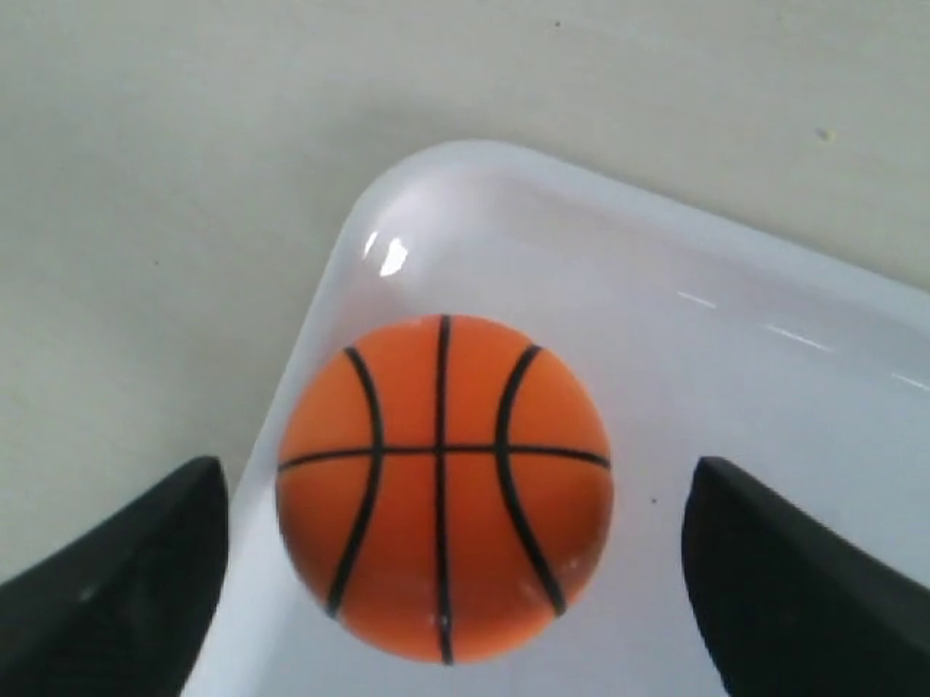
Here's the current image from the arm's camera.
Input: Would the horizontal pixel coordinate of the centre be smaller than that of the white tray at x=715, y=337?
Output: yes
Input: After mirroring the image top-to-bottom, is the white tray at x=715, y=337 on the right or left side?
Output: right
